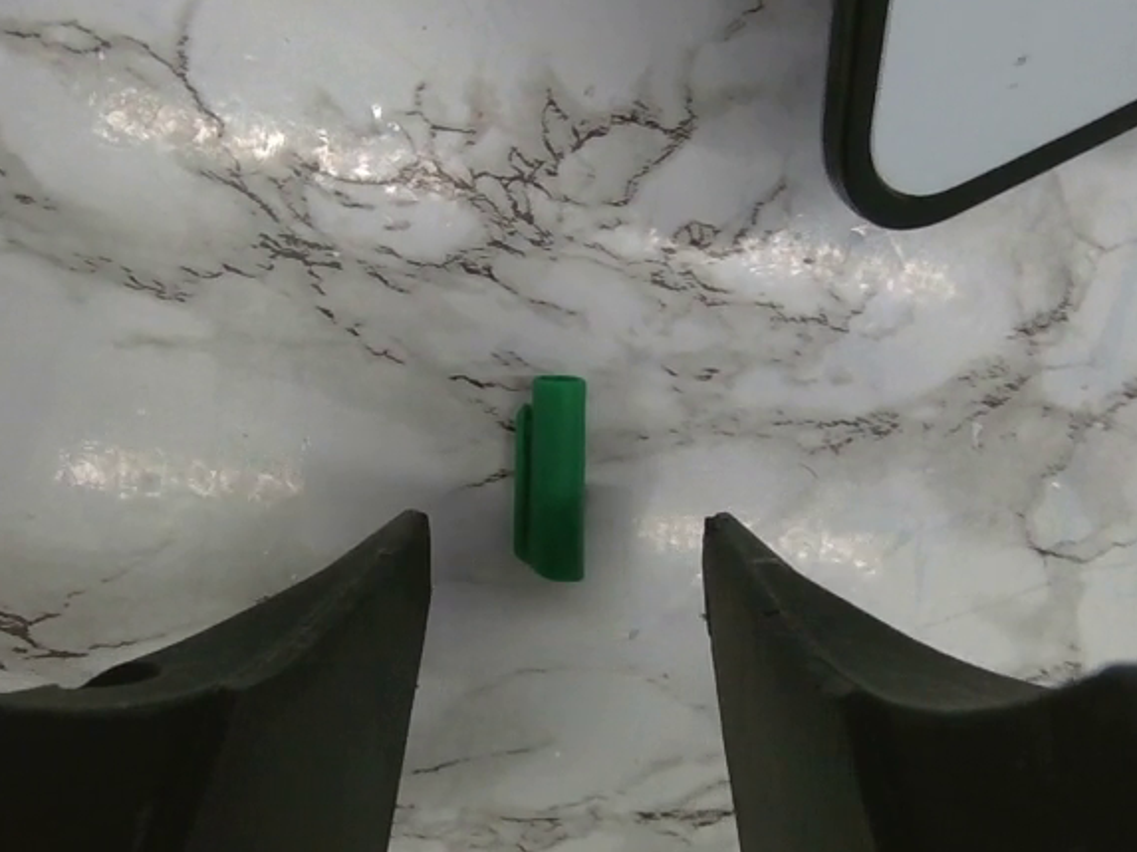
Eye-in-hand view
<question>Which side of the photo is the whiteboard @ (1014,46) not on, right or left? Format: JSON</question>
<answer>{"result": "left"}</answer>
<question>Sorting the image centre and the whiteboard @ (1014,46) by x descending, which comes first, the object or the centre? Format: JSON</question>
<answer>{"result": "the object"}</answer>
